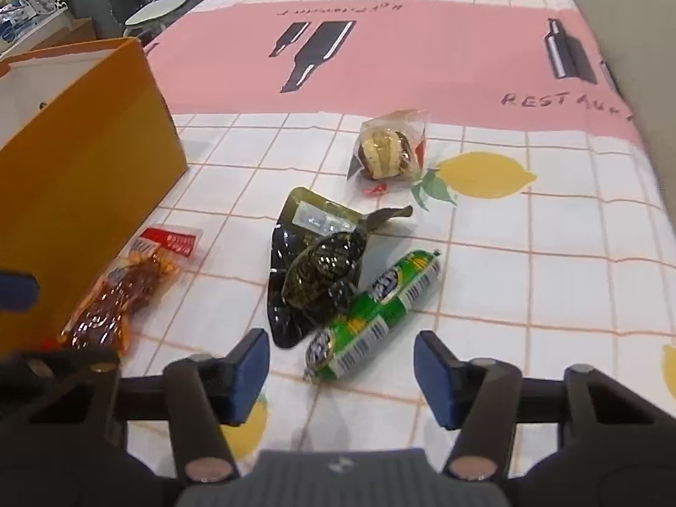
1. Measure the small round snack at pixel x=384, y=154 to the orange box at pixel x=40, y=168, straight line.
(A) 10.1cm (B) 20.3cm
B
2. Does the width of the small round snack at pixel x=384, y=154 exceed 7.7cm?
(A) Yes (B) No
B
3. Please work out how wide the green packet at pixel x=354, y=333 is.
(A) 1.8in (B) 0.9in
B
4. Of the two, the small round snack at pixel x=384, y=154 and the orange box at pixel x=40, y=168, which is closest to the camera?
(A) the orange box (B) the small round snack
A
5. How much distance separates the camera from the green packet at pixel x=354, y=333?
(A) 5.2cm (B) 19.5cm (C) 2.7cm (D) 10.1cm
B
